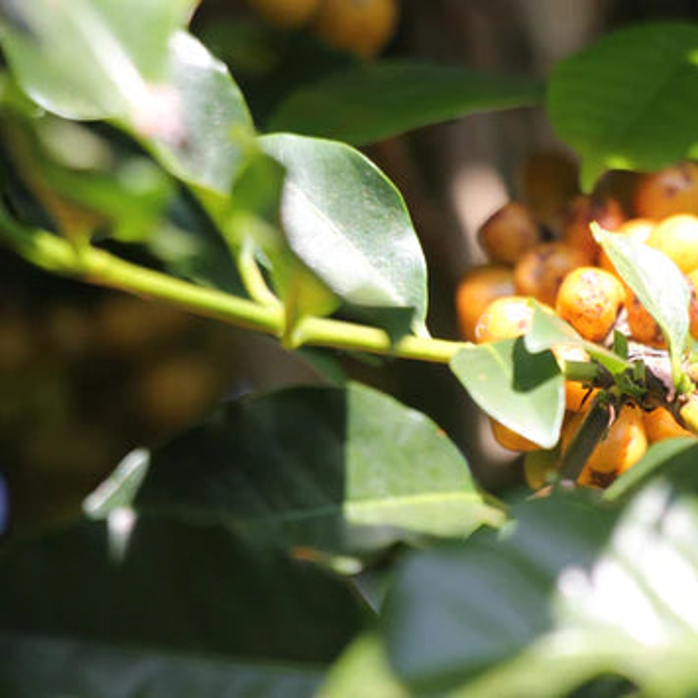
(1) How far is the glossy green leaf @ (x=309, y=470) from where the picture was taken? Answer in a sentence.
Solution: In camera coordinates, the glossy green leaf @ (x=309, y=470) has a depth of 29.2 cm.
(2) How far away does the cluster of coffee cherries @ (x=614, y=307) sit from the point where this was shot? Answer in a sentence.
Solution: From the look of it, the cluster of coffee cherries @ (x=614, y=307) is 31.4 cm from the camera.
(3) Based on this photo, what's the distance between the glossy green leaf @ (x=309, y=470) and the cluster of coffee cherries @ (x=614, y=307)? Answer in a sentence.
Solution: The actual distance between the glossy green leaf @ (x=309, y=470) and the cluster of coffee cherries @ (x=614, y=307) is close to 6.2 cm.
